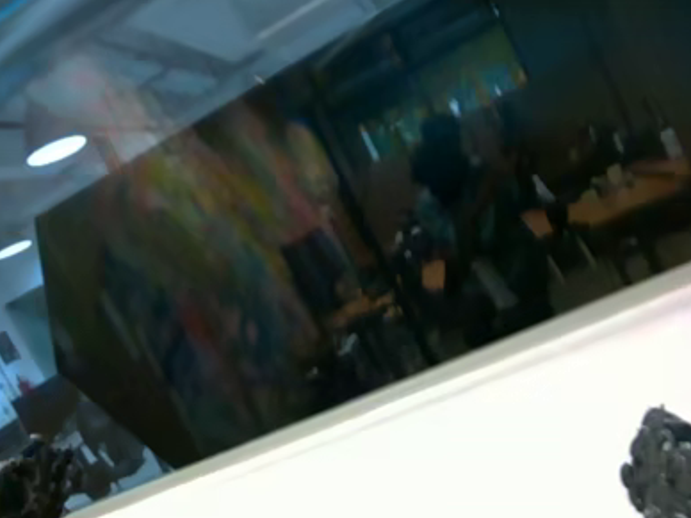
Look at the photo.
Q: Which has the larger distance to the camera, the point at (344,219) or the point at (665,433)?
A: point at (344,219)
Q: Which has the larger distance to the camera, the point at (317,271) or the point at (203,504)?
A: point at (317,271)
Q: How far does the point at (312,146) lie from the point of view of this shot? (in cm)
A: 121.0
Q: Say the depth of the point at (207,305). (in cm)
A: 114.4
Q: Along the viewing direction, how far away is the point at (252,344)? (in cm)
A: 115.8
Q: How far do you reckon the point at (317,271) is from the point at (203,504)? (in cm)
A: 54.1
